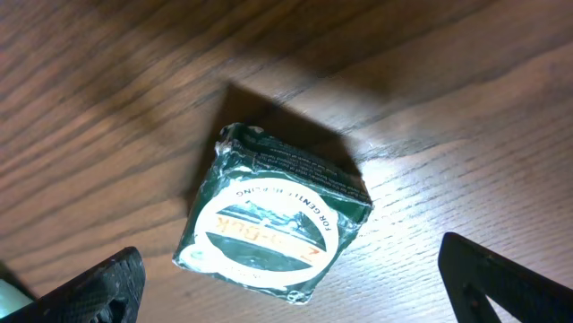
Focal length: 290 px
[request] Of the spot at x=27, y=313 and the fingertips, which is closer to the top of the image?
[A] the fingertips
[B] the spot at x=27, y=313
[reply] [A] the fingertips
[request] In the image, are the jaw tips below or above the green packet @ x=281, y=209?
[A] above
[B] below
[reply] [B] below
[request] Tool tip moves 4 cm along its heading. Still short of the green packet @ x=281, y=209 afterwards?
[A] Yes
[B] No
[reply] [B] No
